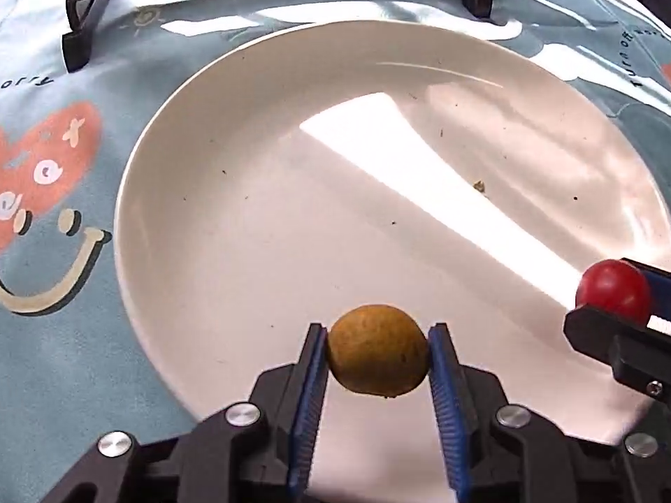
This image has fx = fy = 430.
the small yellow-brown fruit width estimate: 2.8 cm.
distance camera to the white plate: 21.3 cm.
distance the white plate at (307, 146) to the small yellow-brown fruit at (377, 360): 13.5 cm.
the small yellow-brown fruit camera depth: 10.6 cm.
